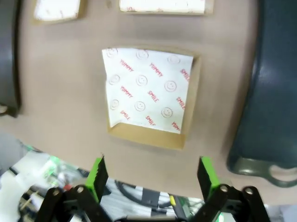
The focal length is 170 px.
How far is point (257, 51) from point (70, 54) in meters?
0.306

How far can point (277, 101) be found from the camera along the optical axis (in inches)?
8.14

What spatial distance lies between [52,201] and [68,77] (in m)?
0.262

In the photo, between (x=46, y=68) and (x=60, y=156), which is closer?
(x=46, y=68)

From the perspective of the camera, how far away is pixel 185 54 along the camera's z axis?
0.718ft

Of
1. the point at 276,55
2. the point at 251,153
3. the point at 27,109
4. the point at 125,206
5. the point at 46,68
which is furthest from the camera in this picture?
the point at 125,206

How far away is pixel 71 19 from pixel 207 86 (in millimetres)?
265

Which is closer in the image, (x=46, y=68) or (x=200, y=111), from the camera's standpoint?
(x=200, y=111)

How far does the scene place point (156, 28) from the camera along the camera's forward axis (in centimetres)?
22.5

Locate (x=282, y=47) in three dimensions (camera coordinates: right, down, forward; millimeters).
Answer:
(195, -99, 176)

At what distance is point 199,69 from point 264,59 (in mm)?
101

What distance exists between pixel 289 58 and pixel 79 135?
41.1 cm

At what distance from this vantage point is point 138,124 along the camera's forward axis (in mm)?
289

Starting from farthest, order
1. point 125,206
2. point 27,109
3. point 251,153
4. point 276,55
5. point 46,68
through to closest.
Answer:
point 125,206 > point 27,109 > point 46,68 > point 251,153 > point 276,55

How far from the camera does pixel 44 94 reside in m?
0.325

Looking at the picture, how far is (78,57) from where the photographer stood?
10.73 inches

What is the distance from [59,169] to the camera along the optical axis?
61.1 centimetres

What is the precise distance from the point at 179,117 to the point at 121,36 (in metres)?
0.158

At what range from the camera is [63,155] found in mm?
377

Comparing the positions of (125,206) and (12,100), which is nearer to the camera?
(12,100)

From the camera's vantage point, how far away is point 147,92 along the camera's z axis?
0.261 metres

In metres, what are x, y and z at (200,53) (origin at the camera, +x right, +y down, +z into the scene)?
(0.074, -0.087, 0.222)

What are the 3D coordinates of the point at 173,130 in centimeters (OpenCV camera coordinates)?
(4.0, 2.6, 27.6)
